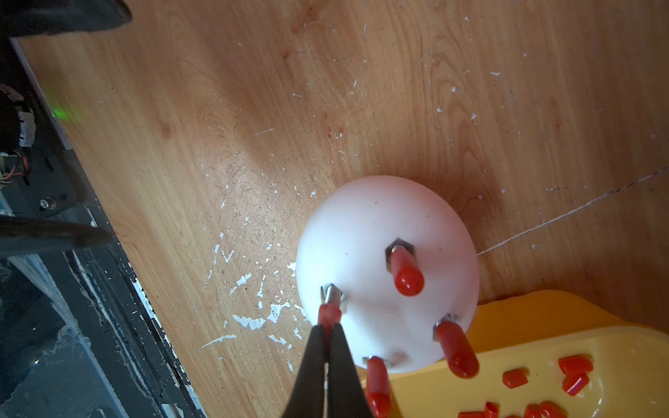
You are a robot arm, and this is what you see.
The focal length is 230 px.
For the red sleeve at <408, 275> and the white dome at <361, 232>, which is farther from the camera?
The white dome.
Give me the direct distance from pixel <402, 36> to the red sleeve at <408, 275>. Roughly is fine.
19 centimeters.
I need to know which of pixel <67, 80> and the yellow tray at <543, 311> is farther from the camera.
Pixel <67, 80>.
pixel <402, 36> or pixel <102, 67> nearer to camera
Pixel <402, 36>.
